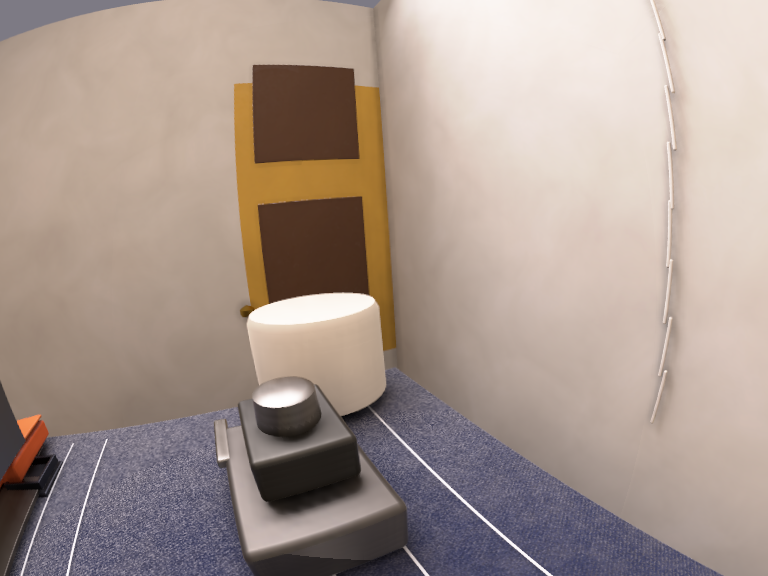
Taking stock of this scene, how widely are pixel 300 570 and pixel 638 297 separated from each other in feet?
2.902

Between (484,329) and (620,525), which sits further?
(484,329)

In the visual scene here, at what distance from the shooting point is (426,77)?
1264 mm

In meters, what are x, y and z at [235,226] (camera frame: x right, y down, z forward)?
(-0.664, -0.275, 1.438)

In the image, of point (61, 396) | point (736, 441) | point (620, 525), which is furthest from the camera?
point (61, 396)

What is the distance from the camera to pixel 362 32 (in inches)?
59.56

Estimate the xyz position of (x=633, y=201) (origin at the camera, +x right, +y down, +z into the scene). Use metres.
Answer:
(0.594, -0.206, 0.659)

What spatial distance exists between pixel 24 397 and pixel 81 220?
38.57 inches

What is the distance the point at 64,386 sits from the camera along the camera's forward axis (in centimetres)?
112.3

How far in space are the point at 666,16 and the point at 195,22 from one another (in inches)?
71.27

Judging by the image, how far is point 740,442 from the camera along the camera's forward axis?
1.393ft

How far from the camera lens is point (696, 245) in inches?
20.89

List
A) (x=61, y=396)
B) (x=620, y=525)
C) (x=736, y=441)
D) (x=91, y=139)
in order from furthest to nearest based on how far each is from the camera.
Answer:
(x=61, y=396)
(x=91, y=139)
(x=736, y=441)
(x=620, y=525)

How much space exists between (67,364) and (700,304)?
229.5cm

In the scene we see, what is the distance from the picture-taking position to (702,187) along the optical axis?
0.491m

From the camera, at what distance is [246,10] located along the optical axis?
122.4 cm

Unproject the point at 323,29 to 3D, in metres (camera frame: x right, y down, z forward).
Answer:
(-0.311, -1.330, 1.420)

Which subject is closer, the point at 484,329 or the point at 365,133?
the point at 484,329

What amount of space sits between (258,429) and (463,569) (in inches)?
15.02

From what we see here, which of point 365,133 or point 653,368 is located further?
point 365,133

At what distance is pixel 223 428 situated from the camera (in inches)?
23.79

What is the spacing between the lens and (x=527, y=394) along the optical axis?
1079 millimetres

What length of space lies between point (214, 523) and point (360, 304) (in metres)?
0.615
